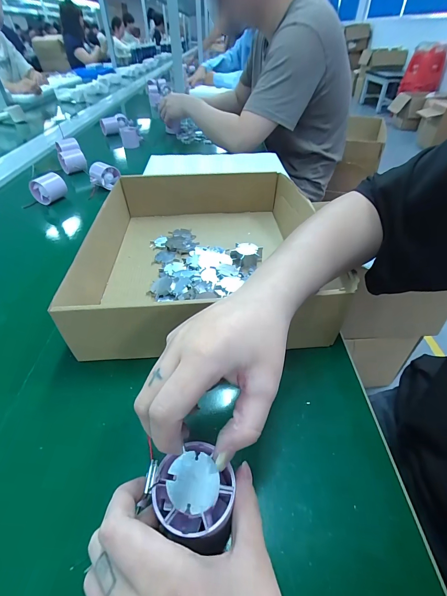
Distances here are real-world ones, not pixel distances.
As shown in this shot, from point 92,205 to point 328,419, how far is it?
28.56 inches

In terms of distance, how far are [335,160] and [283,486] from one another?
1.05m

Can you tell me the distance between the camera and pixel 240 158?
2.564 ft

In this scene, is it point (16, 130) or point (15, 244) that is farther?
point (16, 130)

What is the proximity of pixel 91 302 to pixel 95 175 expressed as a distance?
46.1cm

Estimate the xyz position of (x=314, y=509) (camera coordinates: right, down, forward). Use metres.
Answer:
(0.069, 0.161, 0.221)

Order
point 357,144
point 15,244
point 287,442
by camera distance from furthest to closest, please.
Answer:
point 357,144, point 15,244, point 287,442

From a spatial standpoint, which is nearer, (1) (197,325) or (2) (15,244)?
(1) (197,325)

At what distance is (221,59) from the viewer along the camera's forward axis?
178.4 centimetres

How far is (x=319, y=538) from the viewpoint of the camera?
210 millimetres

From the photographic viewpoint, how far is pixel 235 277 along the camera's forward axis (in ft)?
1.31

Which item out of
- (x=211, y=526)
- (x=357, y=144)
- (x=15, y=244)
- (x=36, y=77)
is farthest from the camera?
(x=36, y=77)

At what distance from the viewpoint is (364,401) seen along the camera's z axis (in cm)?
28.7

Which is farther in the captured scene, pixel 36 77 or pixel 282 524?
pixel 36 77

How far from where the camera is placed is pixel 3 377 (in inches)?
30.66

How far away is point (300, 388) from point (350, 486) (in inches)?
3.52

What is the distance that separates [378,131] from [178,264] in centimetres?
189.8

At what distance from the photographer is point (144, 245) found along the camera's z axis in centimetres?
49.6

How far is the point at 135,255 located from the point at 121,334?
8.11 inches

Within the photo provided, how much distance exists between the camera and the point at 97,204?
736mm

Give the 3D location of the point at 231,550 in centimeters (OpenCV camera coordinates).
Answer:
(0.4, 14.6, 16.9)

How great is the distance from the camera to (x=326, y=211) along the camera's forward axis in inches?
12.17

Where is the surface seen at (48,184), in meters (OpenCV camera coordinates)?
(-0.384, -0.248, 0.638)
